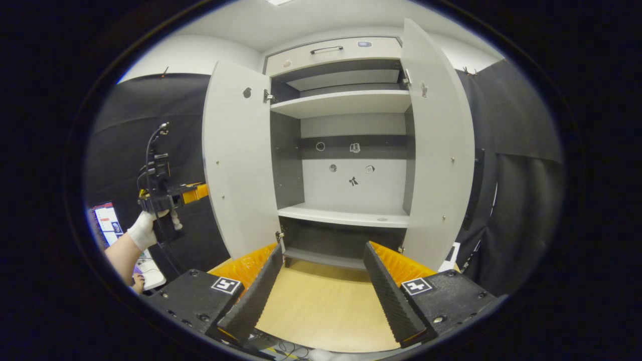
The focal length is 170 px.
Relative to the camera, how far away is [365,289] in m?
0.553

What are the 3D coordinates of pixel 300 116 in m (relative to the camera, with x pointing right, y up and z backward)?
(-0.098, 0.351, -0.666)

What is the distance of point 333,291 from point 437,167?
673 mm

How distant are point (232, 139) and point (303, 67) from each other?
371 mm

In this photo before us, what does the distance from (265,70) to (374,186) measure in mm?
766

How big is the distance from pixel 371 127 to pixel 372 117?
0.056m

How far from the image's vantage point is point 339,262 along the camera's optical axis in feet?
2.088

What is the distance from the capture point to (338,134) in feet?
2.385

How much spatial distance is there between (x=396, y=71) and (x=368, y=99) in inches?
9.72

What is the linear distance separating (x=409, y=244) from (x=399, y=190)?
36.9 cm

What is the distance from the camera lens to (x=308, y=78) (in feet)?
1.768

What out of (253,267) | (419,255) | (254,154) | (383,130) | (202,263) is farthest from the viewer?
(202,263)

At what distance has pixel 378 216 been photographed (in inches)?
22.65

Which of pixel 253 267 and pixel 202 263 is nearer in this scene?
pixel 253 267

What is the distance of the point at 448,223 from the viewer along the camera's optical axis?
0.572 feet

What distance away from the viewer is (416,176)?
387mm

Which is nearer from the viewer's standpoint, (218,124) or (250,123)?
(218,124)

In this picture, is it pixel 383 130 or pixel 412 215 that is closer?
pixel 412 215

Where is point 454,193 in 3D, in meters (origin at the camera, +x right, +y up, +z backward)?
(0.178, -0.013, -0.164)

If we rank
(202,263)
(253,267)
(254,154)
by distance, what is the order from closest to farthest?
(253,267) → (254,154) → (202,263)

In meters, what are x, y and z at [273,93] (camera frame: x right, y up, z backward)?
(-0.191, 0.403, -0.517)

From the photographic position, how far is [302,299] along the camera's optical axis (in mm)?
514

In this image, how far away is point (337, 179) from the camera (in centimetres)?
79.3
